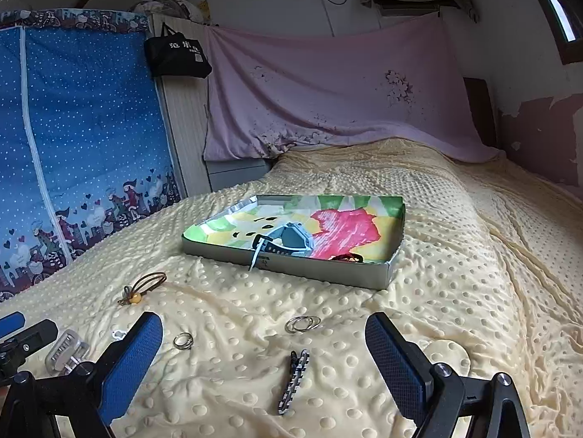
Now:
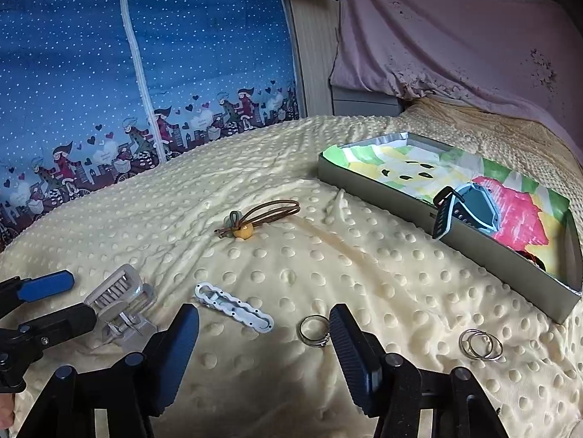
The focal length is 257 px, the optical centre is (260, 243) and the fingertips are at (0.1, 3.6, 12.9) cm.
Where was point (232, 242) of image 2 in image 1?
[129, 306]
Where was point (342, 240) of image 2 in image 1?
[194, 289]
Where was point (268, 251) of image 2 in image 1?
[150, 306]
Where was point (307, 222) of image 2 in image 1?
[173, 284]
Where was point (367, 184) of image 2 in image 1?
[215, 249]
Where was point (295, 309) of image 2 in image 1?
[170, 333]
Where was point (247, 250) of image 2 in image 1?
[138, 308]
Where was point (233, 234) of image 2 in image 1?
[129, 301]
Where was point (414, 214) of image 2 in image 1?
[246, 259]
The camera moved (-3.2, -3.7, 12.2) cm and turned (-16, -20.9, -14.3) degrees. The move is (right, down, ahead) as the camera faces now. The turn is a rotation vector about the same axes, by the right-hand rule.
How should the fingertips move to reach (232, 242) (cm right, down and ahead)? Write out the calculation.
Same point in image 1: (129, 306)
Lens distortion: too large to triangulate
Estimated depth ≈ 21.4 cm
Right of the camera = (x − centre x) × depth / focal length = (232 − 260) × 21.4 / 257 = -2.3 cm
Down from the camera = (y − centre y) × depth / focal length = (242 − 243) × 21.4 / 257 = -0.1 cm
Offset = (right, down, depth) − fingertips = (-2.3, -0.1, 21.4) − (0.1, 3.6, 12.9) = (-2.4, -3.7, 8.5) cm
Is that point where the fingertips would close? no
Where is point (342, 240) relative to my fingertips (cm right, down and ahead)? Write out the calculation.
Same point in image 1: (194, 289)
Lens distortion: too large to triangulate
Estimated depth ≈ 19.5 cm
Right of the camera ≈ 6.4 cm
Down from the camera ≈ -0.2 cm
Offset = (right, down, depth) − fingertips = (6.4, -0.2, 19.5) − (0.1, 3.6, 12.9) = (6.3, -3.8, 6.6) cm
Is that point where the fingertips would close? no
